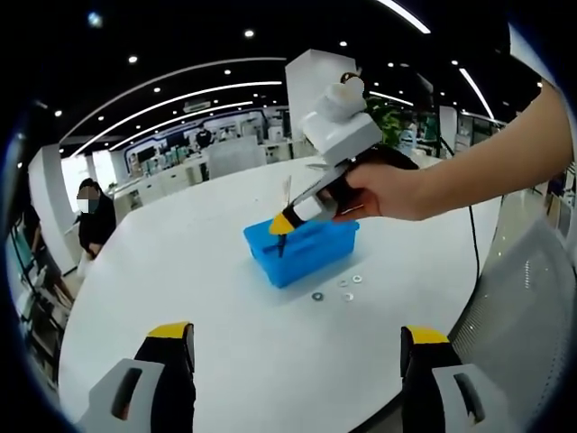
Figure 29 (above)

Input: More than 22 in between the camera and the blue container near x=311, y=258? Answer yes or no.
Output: no
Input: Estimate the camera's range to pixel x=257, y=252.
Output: 10.8 in
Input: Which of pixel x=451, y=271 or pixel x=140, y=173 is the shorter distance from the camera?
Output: pixel x=451, y=271
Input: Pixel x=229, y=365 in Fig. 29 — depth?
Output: 6.8 in
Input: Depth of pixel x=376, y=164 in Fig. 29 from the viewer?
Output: 6.6 in
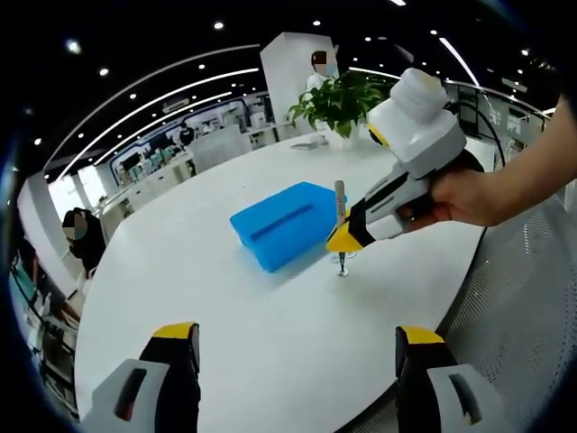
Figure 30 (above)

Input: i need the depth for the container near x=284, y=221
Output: 14.3 in
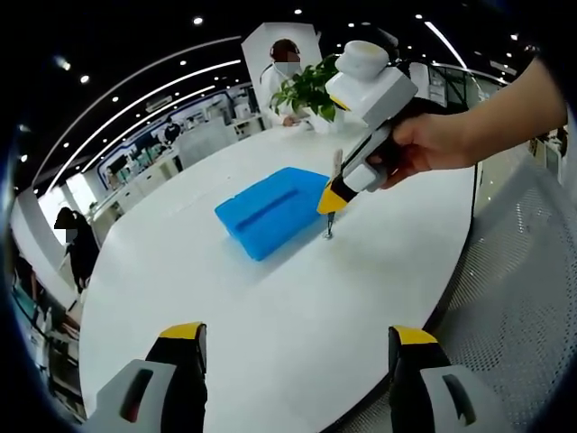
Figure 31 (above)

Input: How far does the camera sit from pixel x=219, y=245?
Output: 12.4 in
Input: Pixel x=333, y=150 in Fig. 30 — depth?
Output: 28.8 in
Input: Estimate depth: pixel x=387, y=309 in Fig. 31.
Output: 6.8 in
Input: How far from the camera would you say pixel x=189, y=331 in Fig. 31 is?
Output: 3.2 in
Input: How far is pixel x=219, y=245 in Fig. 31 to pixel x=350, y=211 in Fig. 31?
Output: 9.1 in
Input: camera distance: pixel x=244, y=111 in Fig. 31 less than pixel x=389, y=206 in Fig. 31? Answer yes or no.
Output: no
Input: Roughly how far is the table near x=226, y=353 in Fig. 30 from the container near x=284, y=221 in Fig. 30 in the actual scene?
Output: 9.9 in
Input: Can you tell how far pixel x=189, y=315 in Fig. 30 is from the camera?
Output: 9.1 in
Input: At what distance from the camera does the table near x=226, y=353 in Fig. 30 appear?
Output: 7.1 in
